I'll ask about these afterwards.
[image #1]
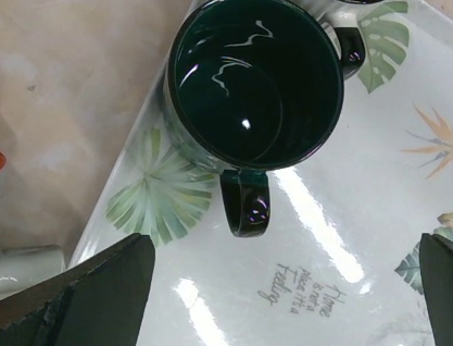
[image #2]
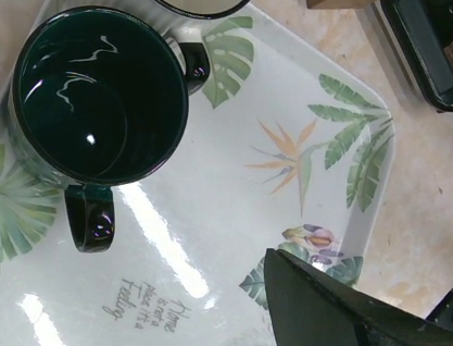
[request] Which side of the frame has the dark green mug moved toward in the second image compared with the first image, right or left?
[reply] Left
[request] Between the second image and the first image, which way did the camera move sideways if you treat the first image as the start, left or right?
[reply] Right
